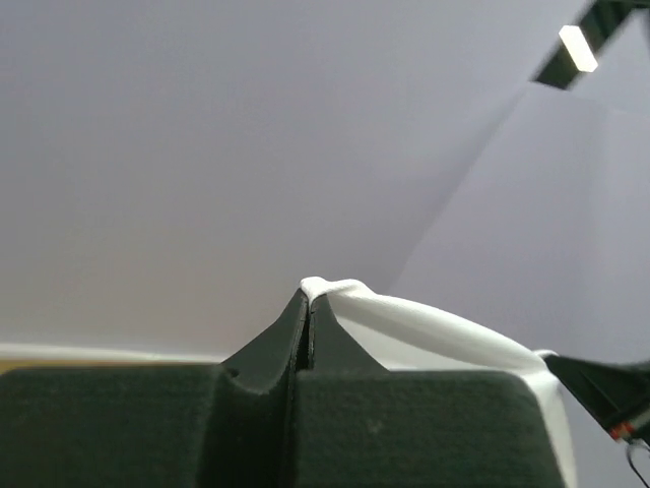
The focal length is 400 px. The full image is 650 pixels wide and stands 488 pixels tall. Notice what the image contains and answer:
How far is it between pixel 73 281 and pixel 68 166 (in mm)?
215

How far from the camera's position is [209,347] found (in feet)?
3.046

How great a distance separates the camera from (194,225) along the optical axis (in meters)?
0.739

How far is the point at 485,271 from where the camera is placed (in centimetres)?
92.7

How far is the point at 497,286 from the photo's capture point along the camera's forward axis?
0.904m

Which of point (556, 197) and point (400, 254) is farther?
point (400, 254)

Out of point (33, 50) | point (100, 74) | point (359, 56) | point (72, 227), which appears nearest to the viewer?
point (33, 50)

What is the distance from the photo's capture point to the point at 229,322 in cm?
91.5

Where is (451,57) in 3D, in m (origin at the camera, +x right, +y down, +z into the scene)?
(0.244, -0.377, 0.777)

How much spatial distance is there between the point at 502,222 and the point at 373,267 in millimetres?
332

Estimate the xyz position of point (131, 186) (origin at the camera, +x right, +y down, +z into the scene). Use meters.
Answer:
(-0.322, -0.102, 0.648)

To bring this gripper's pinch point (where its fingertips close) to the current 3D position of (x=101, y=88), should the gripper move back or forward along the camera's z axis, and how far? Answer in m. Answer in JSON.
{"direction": "forward", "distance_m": 0.403}

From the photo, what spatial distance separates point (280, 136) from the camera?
716mm

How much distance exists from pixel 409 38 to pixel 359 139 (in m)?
0.201

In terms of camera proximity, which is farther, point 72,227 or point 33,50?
point 72,227

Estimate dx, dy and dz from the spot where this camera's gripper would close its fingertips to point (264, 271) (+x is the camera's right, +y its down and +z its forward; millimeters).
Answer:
(-133, 32, 732)

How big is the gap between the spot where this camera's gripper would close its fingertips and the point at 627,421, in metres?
0.415

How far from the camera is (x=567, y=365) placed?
0.435 meters

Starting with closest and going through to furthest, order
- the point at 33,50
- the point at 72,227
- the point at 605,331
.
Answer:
the point at 33,50 → the point at 72,227 → the point at 605,331

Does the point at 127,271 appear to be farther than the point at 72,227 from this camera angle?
Yes

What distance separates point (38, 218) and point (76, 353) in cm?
28.6

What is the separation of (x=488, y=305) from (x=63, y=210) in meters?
0.857

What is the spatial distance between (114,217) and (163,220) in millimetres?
78

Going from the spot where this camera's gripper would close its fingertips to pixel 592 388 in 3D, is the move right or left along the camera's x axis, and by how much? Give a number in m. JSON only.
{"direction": "right", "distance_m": 0.287}

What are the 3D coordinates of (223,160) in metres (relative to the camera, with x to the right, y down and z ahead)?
(-0.181, -0.155, 0.693)

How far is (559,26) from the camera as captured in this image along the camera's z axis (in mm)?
856

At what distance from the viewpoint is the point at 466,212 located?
0.985 m
